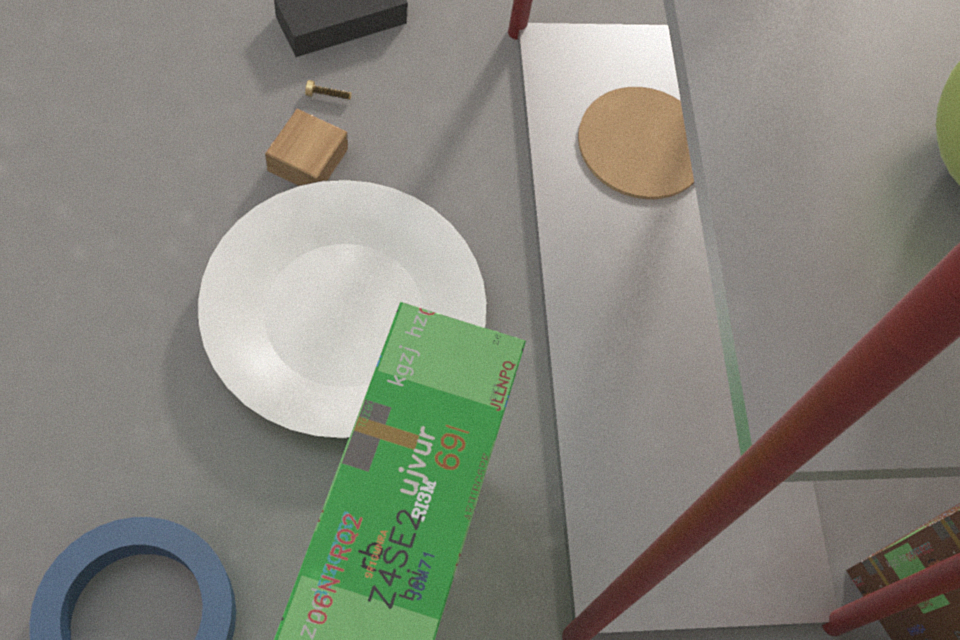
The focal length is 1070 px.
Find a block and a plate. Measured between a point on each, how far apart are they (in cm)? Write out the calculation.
Block: at (306, 150), depth ≈ 72.7 cm
Plate: at (326, 296), depth ≈ 70.4 cm
Gap across the image ≈ 10.1 cm
Depth gap = 72.7 - 70.4 = 2.3 cm
Total distance = √(gap across the image² + depth gap²) = √(10.1² + 2.3²) = 10.4 cm
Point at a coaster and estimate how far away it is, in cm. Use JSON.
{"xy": [637, 143], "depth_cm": 76.7}
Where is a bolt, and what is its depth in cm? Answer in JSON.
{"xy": [325, 91], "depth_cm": 76.9}
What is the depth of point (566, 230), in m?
0.735
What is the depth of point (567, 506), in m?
0.651
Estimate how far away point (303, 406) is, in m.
0.660
